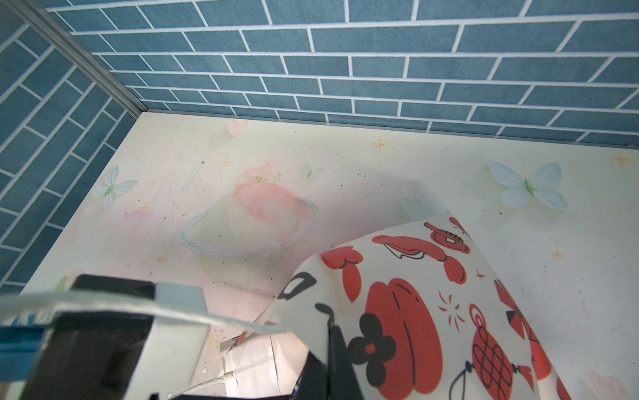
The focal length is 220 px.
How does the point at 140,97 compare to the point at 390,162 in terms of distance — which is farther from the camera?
the point at 140,97

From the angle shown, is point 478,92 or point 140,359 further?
point 478,92

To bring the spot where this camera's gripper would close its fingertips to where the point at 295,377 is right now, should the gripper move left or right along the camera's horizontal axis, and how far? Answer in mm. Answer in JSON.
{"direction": "left", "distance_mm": 23}

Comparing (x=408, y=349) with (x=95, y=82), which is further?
(x=95, y=82)

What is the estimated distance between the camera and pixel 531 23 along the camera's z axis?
0.278m

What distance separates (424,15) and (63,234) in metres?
0.792

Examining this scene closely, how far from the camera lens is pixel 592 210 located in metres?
0.339

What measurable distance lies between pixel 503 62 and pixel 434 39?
10.4 centimetres

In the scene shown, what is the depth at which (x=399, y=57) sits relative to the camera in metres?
0.354

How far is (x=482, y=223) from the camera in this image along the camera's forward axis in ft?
1.170

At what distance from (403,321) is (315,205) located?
0.308m

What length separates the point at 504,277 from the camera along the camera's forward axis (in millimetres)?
323

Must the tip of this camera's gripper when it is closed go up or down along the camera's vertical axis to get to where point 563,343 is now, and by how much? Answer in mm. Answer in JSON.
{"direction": "down", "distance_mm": 107}

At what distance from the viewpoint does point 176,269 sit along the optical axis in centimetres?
41.2

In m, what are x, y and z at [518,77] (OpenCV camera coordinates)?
(0.287, -0.185, 0.335)

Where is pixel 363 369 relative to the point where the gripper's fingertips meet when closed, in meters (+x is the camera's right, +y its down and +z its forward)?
(0.018, 0.015, 0.005)

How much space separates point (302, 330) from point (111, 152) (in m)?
0.810

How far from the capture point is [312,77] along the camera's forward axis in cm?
42.5

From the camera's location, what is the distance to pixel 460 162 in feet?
1.325

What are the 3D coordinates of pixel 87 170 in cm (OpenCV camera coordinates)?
(-60.5, -9.4, 57.3)

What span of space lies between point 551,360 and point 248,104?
672mm

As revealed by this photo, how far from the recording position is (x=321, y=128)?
489 mm

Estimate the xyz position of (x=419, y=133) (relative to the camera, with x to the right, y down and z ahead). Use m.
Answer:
(0.186, -0.141, 0.442)

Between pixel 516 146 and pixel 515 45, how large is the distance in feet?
0.533

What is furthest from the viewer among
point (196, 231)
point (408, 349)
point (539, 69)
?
point (196, 231)

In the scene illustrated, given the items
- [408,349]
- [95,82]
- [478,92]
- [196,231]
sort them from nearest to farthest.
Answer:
[408,349], [478,92], [196,231], [95,82]

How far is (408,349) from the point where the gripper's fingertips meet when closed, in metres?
0.051
